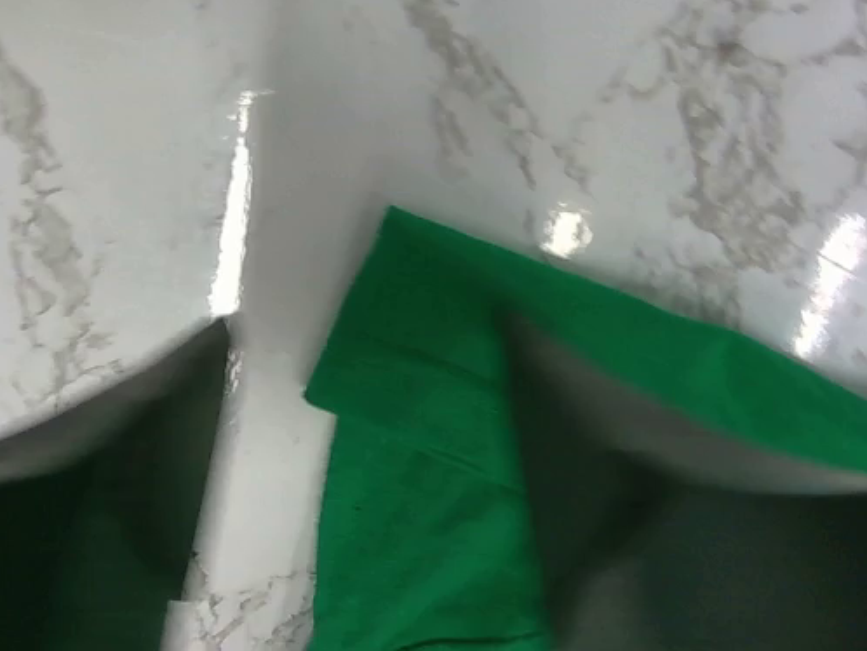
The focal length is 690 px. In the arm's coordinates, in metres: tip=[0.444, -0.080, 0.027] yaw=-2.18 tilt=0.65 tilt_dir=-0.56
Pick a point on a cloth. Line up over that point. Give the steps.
Cloth: at (427, 559)
Where the gripper would land: (359, 305)
Error right in the image ≈ 0.016 m
Error up in the image ≈ -0.069 m
Image right, in the arm's axes = (cos(yaw), sin(yaw)) = (cos(-2.18), sin(-2.18)) = (-0.572, -0.820)
Image up, in the arm's axes = (-sin(yaw), cos(yaw)) = (0.820, -0.572)
Move = error right × image right + error up × image up = 0.016 × (-0.572, -0.820) + (-0.069) × (0.820, -0.572) = (-0.066, 0.026) m
Target = tip + move = (0.444, -0.080) + (-0.066, 0.026) = (0.378, -0.054) m
Length of the move = √((-0.066)² + 0.026²) = 0.071 m
Lined up before moving (within 0.02 m)? 0.071 ≥ 0.02, so no
